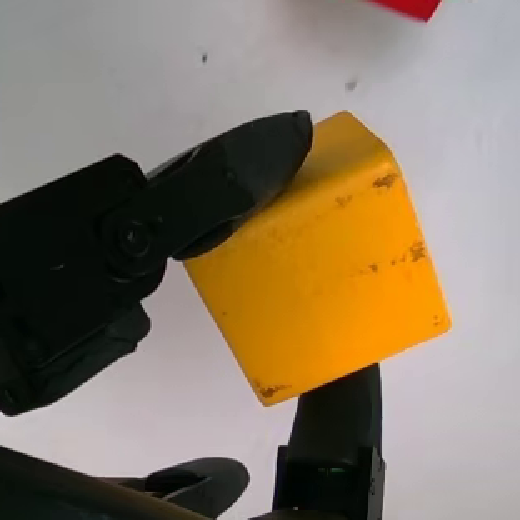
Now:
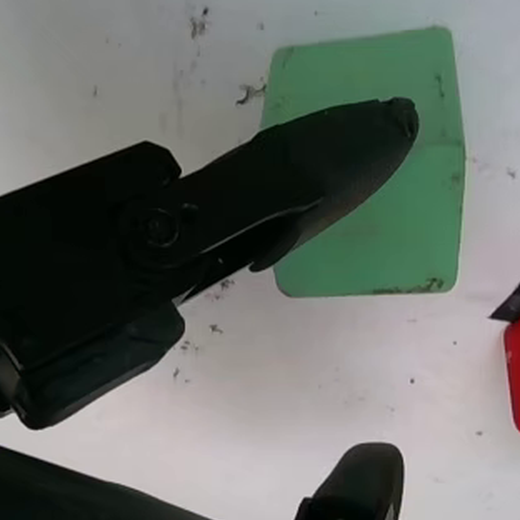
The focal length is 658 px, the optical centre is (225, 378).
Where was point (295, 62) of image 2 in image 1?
out of view
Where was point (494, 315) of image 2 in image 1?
out of view
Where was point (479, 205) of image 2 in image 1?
out of view
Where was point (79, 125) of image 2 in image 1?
out of view
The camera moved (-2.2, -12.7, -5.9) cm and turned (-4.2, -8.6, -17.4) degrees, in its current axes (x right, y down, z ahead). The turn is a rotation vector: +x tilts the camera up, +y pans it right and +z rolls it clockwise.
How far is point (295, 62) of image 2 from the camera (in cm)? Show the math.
In image 1: out of view, so can't triangulate
Depth by eye ≈ 16.6 cm
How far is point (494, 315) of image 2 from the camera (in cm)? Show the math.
In image 1: out of view, so can't triangulate
Depth by eye ≈ 24.7 cm
